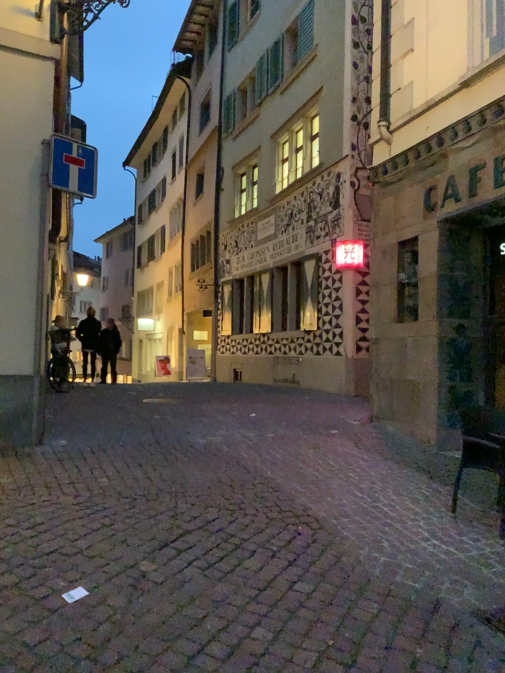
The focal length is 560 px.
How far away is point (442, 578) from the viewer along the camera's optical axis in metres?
3.11

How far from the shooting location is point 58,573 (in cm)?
277

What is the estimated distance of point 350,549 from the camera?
343cm

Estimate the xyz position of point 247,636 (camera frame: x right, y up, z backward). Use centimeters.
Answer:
(-2, -132, -241)

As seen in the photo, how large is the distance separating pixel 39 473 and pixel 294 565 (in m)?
2.30

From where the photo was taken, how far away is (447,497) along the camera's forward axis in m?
4.45

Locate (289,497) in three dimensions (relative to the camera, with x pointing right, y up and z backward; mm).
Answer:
(295, -1306, -4352)

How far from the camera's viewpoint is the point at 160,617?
2.47 metres

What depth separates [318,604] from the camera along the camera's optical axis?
2.73 m

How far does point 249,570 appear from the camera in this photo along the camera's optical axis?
303 cm

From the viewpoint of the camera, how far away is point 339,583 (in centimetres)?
297

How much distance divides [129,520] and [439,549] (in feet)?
6.45

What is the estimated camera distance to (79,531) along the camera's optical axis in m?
3.31

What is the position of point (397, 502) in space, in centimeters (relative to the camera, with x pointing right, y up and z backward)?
(112, -133, -431)
